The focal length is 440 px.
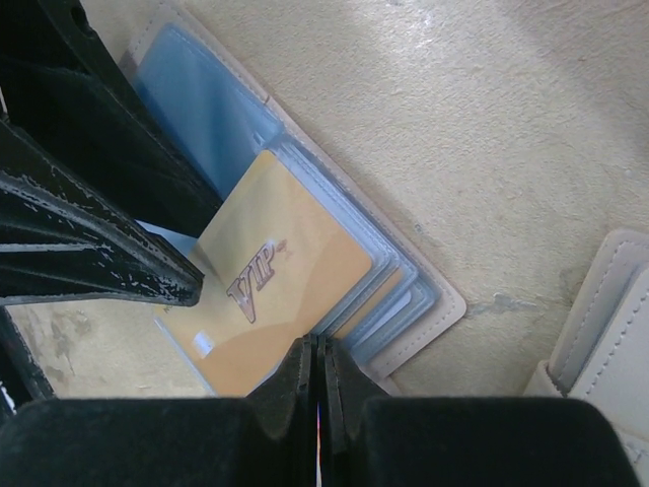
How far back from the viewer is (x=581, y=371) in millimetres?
110

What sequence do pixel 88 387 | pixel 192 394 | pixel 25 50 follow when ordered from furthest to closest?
pixel 88 387 → pixel 192 394 → pixel 25 50

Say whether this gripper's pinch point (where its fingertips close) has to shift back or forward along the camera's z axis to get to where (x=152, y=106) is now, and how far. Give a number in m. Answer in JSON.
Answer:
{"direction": "forward", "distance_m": 0.030}

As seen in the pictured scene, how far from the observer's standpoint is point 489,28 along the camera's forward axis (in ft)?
0.43

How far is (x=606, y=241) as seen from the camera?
12.7 cm

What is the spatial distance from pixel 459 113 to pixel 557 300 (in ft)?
0.22

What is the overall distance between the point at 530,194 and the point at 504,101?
29 mm

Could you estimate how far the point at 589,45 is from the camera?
121 millimetres

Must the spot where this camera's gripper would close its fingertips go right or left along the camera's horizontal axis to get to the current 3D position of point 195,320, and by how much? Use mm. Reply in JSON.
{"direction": "left", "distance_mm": 48}

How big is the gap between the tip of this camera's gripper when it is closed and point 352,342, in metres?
0.01

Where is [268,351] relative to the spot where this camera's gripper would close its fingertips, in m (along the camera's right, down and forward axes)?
(-0.018, 0.001, 0.011)

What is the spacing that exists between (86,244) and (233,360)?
6.7 centimetres

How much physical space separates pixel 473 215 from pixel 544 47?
52mm

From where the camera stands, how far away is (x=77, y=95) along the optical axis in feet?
0.46

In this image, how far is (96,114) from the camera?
14.3 centimetres

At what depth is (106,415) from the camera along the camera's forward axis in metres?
0.03

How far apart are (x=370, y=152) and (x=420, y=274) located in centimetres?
4.5

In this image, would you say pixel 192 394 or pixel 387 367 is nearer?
pixel 387 367

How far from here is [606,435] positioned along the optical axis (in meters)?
0.03

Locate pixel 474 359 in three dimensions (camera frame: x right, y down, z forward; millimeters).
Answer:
(51, 40, 150)

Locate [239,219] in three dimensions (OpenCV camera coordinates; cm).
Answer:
(-3.0, -0.8, 15.6)

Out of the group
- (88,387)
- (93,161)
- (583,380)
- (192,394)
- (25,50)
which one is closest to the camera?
(583,380)

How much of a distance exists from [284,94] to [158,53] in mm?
57

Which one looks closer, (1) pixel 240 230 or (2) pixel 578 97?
(2) pixel 578 97

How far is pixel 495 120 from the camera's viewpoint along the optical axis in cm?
13.4

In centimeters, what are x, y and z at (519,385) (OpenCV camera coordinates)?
(6.5, 4.7, 14.5)
